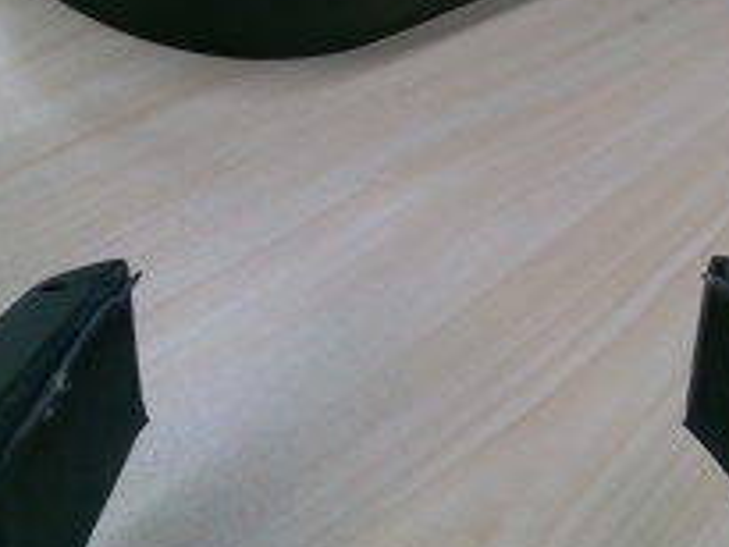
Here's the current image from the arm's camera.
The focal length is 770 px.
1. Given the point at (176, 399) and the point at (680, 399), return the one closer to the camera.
I'd say the point at (176, 399).
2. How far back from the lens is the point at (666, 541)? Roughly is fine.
Around 6 in.
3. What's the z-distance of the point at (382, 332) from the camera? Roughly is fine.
I'd say 7 in.
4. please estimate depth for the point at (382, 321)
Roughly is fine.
About 7 in.
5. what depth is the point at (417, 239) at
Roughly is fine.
The point at (417, 239) sits about 7 in away.
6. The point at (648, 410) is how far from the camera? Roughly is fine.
It's about 7 in away.
